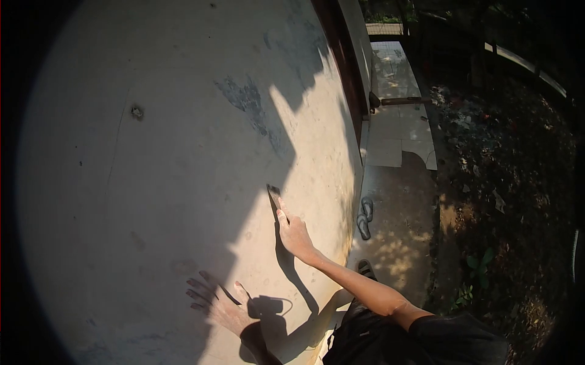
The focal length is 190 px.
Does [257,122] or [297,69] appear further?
[297,69]

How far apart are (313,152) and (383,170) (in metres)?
1.362

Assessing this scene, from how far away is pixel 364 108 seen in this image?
2.155 m

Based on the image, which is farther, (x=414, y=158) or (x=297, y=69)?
(x=414, y=158)

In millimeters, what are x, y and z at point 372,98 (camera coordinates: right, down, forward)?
(992, -1260, 2322)

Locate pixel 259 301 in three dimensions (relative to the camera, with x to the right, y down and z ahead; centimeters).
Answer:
(-12.2, 32.2, 44.5)

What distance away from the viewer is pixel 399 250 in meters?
1.376

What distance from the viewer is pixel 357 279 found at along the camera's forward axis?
1.141 feet

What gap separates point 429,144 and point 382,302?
202.9 cm

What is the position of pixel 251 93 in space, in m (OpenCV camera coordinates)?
(-0.116, -0.213, 0.379)

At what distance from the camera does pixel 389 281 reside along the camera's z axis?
1.252 m

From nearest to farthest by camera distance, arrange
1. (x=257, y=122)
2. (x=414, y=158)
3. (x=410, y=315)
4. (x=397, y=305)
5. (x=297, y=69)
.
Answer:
(x=410, y=315), (x=397, y=305), (x=257, y=122), (x=297, y=69), (x=414, y=158)

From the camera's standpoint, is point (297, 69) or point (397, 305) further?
point (297, 69)

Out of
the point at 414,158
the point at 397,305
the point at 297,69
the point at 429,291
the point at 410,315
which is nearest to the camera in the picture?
the point at 410,315

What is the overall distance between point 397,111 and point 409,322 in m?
2.530

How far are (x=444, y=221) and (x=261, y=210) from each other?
208.1 cm

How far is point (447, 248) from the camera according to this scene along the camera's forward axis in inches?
58.70

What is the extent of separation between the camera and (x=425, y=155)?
167.2 cm

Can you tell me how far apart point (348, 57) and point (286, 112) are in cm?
149.8

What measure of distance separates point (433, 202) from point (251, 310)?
172.4 centimetres

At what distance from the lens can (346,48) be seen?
4.540ft

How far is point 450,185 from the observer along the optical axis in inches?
72.43

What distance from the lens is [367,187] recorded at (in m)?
1.790
